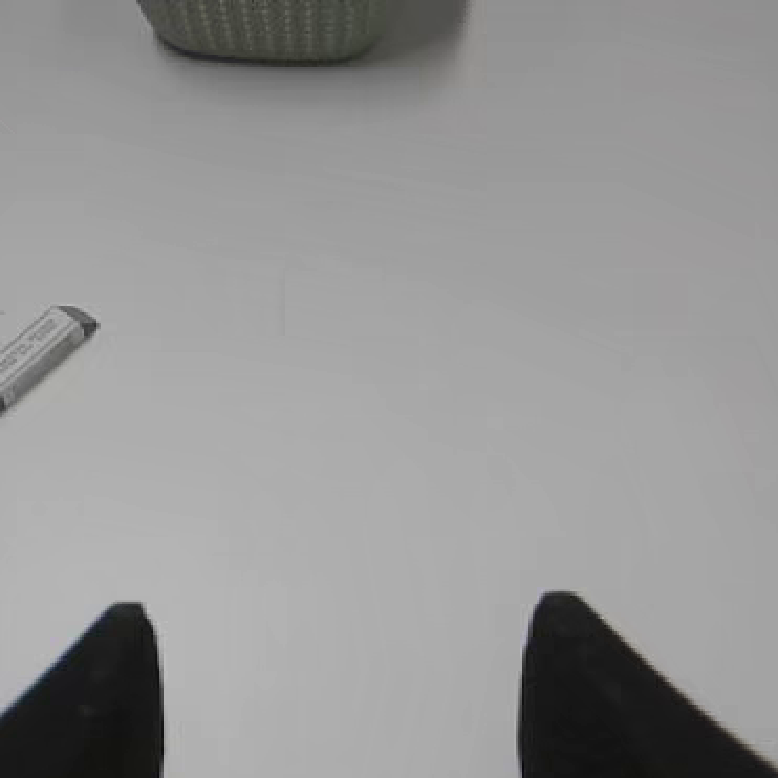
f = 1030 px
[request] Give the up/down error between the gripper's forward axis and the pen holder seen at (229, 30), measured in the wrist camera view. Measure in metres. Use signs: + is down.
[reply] -0.058
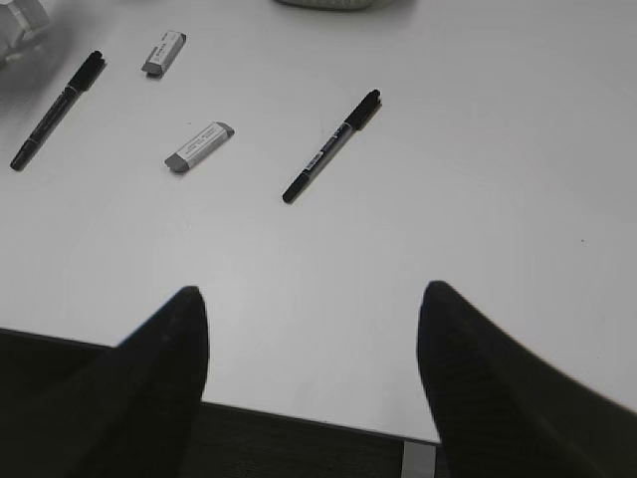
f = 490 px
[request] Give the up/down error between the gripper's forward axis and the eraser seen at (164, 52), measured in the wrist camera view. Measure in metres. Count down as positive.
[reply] -0.026
